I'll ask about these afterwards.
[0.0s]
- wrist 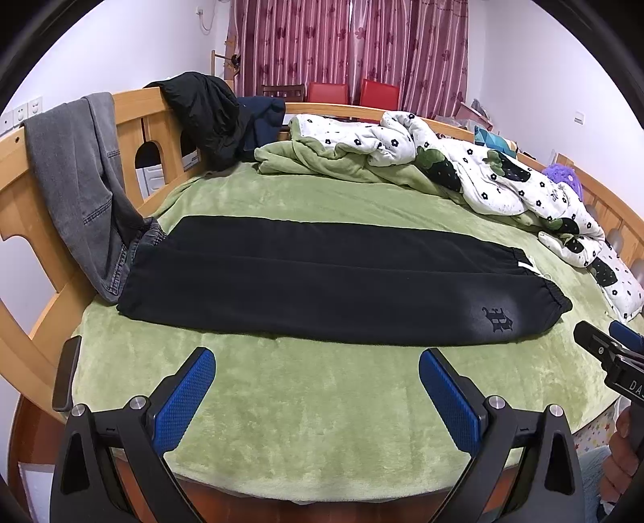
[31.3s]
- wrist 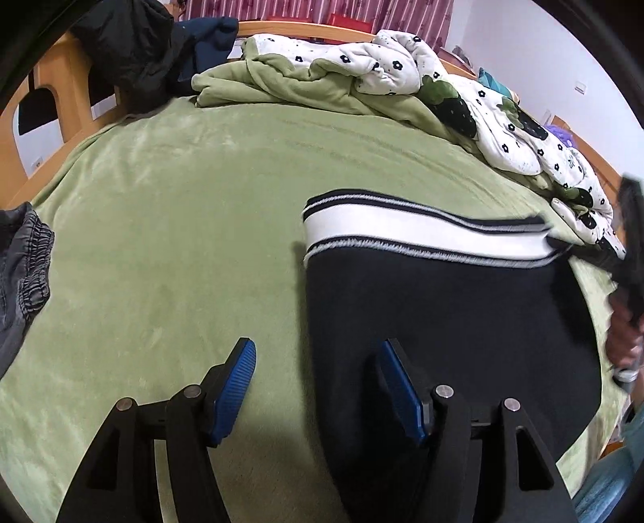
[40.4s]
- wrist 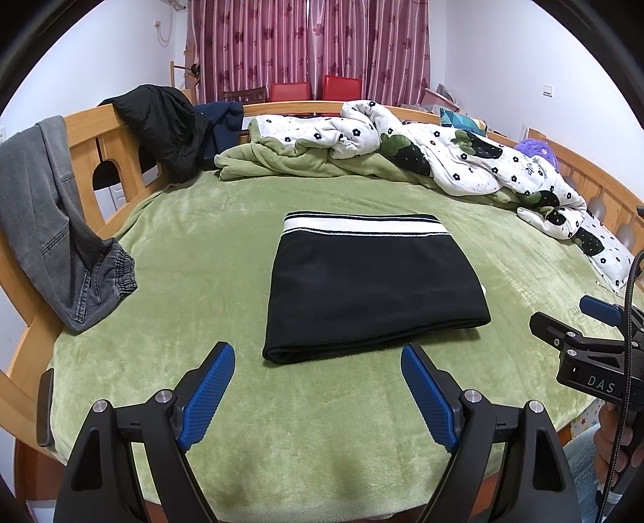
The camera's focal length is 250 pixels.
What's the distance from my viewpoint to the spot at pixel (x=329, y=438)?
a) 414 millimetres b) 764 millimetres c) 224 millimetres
c
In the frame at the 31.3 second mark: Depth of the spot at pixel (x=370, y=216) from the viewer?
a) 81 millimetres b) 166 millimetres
b
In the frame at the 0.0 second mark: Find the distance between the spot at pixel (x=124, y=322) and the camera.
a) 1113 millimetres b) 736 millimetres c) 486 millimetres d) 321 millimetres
d
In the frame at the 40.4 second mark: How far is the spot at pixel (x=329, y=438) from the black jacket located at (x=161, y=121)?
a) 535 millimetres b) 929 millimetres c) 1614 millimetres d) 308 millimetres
b
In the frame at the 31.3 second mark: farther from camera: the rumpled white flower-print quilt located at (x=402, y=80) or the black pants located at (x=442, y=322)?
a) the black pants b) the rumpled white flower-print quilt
b
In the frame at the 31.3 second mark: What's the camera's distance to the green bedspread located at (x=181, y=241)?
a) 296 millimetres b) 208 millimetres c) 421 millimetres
b
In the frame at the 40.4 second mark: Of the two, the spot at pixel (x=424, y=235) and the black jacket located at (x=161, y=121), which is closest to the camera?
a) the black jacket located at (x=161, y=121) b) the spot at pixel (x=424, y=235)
b
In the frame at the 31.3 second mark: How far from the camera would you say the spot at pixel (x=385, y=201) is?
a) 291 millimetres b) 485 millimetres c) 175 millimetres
c
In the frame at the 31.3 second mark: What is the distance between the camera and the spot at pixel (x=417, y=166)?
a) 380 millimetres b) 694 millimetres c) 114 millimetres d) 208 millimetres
a
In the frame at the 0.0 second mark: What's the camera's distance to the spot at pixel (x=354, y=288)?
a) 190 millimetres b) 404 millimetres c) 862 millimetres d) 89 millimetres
b
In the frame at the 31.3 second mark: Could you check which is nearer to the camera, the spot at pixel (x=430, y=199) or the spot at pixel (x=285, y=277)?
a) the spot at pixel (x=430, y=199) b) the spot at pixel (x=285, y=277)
b
